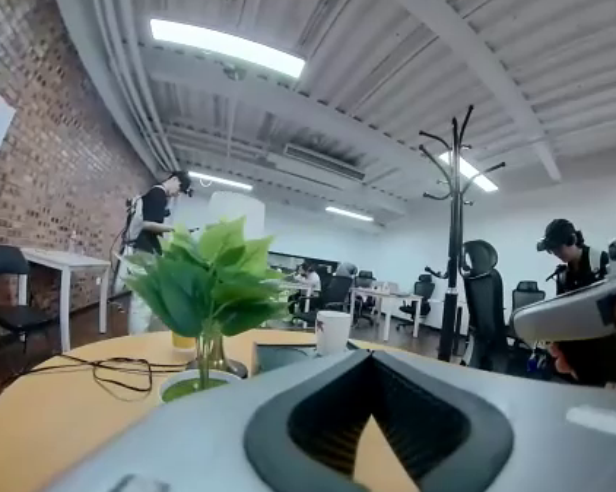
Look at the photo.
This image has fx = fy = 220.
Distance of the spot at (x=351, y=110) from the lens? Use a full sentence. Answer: The camera's distance to the spot at (x=351, y=110) comes out to 2.41 meters.
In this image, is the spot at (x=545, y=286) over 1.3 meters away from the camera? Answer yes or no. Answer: yes
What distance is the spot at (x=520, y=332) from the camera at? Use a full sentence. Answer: In this image, the depth of the spot at (x=520, y=332) is roughly 0.11 meters.
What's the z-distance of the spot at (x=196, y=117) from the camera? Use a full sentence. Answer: The estimated depth of the spot at (x=196, y=117) from the camera is 3.05 meters.
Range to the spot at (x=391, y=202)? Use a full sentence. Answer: The image puts the spot at (x=391, y=202) at a depth of 4.61 meters.
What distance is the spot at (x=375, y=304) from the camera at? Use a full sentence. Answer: The spot at (x=375, y=304) is at a depth of 4.74 meters.
